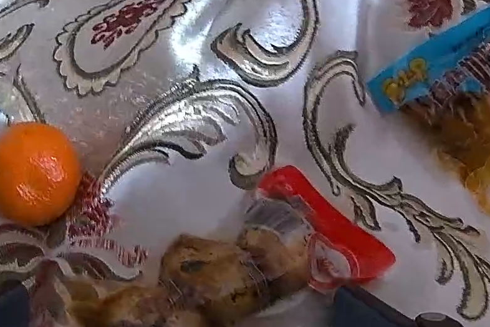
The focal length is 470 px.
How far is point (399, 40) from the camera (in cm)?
18.3
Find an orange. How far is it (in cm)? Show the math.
Pixel: (32, 171)
Edge pixels: (16, 222), (48, 125)
Span in pixels = sqrt((48 - 16)^2 + (222 - 125)^2) = 102 px
True span: about 3.8 cm
Distance from the camera = focal length * true span / span in pixels = 470 * 3.8 / 102 = 17.5 cm
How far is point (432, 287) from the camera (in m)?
0.14
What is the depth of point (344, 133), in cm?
18.2
